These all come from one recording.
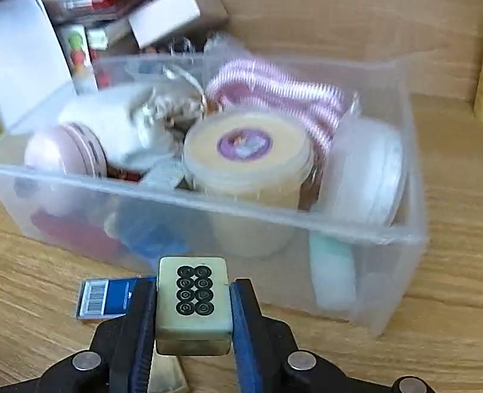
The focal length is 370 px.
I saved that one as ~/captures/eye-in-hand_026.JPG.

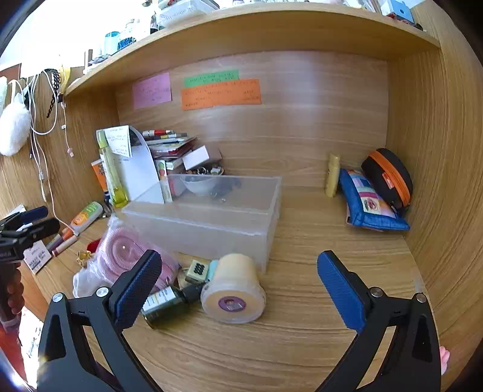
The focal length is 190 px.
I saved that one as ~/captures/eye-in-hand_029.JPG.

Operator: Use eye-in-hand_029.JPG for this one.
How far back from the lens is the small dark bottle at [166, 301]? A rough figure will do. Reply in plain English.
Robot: Close to 17 cm.
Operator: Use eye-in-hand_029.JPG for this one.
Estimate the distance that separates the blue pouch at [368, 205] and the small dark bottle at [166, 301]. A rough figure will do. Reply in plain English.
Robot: About 33 cm apart.
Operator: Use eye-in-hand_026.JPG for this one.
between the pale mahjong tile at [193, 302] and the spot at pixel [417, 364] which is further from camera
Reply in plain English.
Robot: My answer is the spot at pixel [417, 364].
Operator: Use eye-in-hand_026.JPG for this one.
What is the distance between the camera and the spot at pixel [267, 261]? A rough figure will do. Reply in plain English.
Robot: Roughly 16 cm from the viewpoint.
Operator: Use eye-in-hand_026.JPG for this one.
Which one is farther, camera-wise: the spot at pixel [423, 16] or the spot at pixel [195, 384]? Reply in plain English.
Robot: The spot at pixel [423, 16] is more distant.
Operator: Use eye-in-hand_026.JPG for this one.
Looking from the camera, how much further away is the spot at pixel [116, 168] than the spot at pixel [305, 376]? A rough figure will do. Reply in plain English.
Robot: 16 cm.
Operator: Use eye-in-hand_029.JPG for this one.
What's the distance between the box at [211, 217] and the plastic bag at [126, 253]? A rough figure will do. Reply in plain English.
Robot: Just about 21 cm.
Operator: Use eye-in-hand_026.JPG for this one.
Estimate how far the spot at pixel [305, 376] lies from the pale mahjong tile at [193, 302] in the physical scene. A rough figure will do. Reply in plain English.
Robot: Roughly 5 cm in a straight line.
